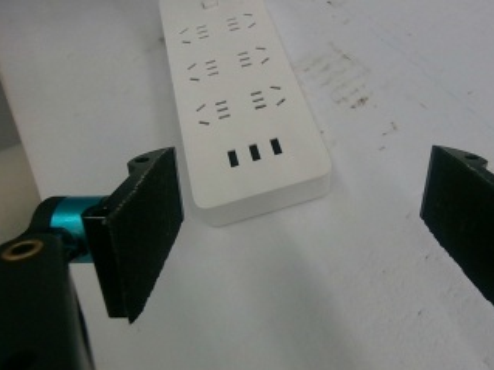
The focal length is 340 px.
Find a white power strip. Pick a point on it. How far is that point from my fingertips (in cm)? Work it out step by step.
Where the fingertips would meet: pixel (301, 205), depth ~ 11.2 cm
White power strip: pixel (256, 154), depth ~ 20.9 cm
Ahead = object depth - fingertip depth = 20.9 - 11.2 = 9.7 cm
Right of the fingertips ~ -2.1 cm
Down from the fingertips ~ -2.6 cm
Total distance = sqrt(ahead**2 + right**2 + down**2) = sqrt(9.7**2 + (-2.1)**2 + (-2.6)**2) = 10.3 cm
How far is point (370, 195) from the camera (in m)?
0.222
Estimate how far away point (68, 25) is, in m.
0.333
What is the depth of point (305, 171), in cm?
20.1
